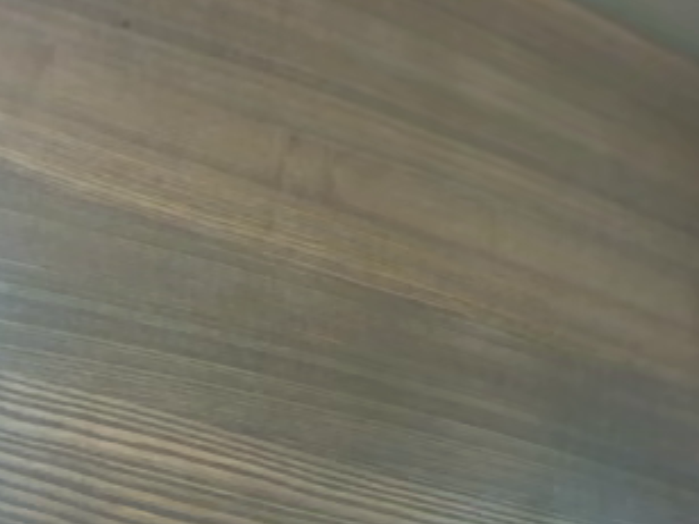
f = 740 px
**Let me know the depth of point (500,502). Give it in mm. Roughly is fine.**
459 millimeters

**Which one is closer up, point (588,62) or point (484,255)?**
point (484,255)

**Find the distance between point (73,121) and the camera. Give it in mm. Roughly is fine.**
462 millimeters

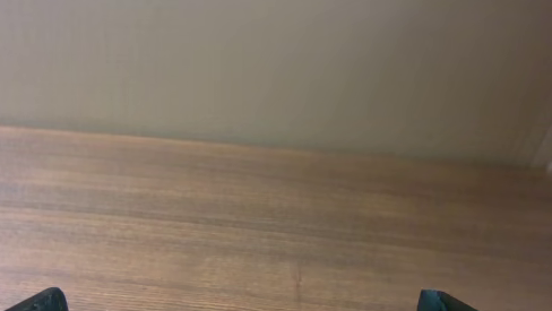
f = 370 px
**Let me know the depth of point (527,114). Give it in mm. Roughly is fine.**
646 millimeters

**Which one is closer up, point (131,199) or point (50,144)?**
point (131,199)

**Find the distance between point (255,85) and the camera. Give it in mm. Roughly is fine.**
600 millimeters

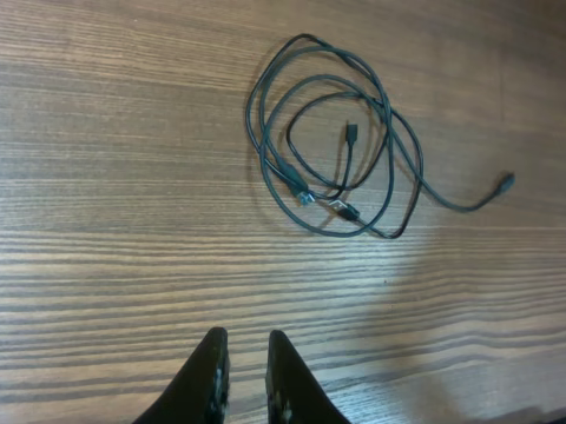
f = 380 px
**Let me know the depth of point (541,207). Give it in mm. Roughly is fine.**
496 millimeters

**Which one is closer up, point (540,32) or point (434,48)?**
point (434,48)

**Find the distance between point (196,26) and the camera. Give it in mm. Roughly is fine.**
319 millimeters

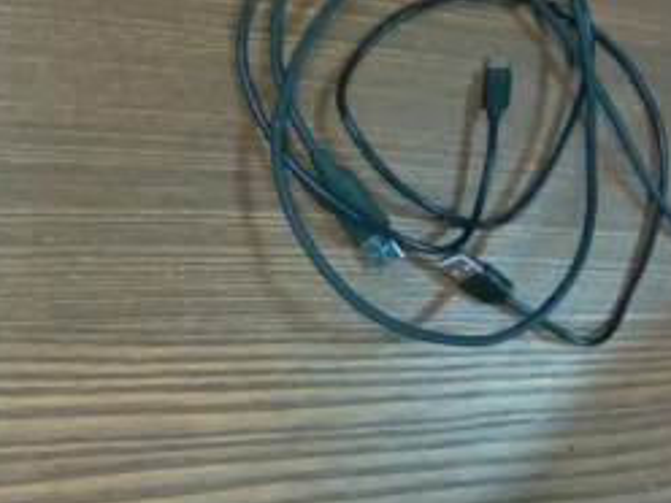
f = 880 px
**Let me know the depth of point (585,269). Give it in mm. Roughly is fine.**
373 millimeters

**Find the distance between point (6,68) and the camera. Give it in mm. Roughly is fine.**
277 millimeters

